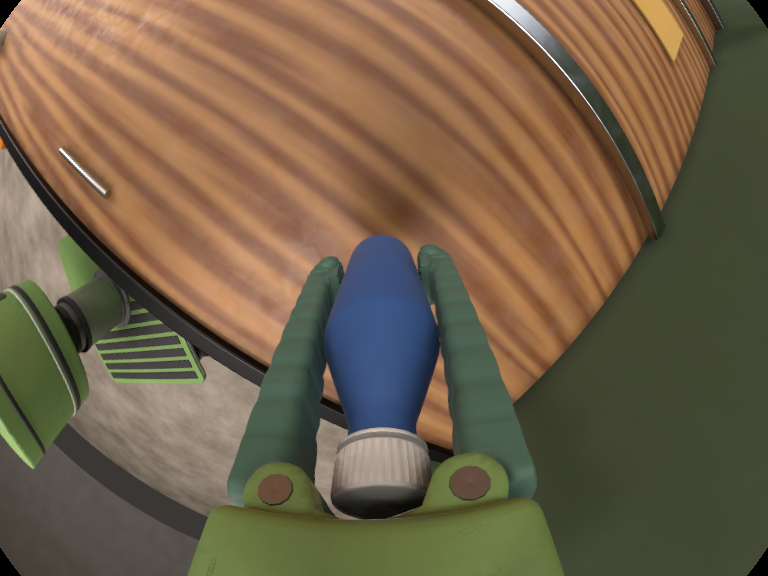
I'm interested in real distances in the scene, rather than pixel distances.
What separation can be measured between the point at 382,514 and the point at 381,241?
0.629ft

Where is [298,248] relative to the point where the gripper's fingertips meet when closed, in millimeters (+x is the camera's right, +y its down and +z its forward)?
(-101, -37, 89)

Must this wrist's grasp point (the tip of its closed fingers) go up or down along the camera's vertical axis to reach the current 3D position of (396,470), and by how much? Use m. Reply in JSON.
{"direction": "down", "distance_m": 0.058}

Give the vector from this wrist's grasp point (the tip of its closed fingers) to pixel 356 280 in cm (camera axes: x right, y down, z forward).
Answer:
(-1.3, 0.7, -8.1)

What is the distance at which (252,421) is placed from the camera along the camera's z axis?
77 mm

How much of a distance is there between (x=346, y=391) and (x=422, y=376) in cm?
3.0

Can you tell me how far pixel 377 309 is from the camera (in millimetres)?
120

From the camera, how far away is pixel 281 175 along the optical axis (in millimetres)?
289

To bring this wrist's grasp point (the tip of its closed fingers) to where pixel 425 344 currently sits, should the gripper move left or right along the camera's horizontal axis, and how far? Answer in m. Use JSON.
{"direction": "right", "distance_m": 0.020}

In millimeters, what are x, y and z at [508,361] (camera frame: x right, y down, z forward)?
(206, 121, 420)

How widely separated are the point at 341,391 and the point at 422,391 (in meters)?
0.03

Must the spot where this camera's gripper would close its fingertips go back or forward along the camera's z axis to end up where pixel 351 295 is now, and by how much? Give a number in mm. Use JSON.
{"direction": "back", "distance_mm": 99}

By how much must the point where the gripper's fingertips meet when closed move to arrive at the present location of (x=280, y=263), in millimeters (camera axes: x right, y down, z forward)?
(-125, -19, 94)

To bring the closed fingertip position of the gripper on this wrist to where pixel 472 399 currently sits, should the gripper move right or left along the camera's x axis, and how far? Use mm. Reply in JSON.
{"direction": "right", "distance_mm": 29}

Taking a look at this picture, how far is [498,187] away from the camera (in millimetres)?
315

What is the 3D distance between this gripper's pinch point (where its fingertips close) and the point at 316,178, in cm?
14.9

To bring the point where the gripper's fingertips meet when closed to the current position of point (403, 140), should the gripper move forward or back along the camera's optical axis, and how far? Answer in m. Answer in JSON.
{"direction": "forward", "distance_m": 0.053}

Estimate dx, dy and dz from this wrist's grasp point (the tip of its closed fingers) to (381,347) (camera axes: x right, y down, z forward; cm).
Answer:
(0.1, 3.3, -12.9)

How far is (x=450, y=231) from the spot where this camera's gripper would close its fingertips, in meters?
0.14

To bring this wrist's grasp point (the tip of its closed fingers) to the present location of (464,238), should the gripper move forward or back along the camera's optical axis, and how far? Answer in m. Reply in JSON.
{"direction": "forward", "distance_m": 0.103}
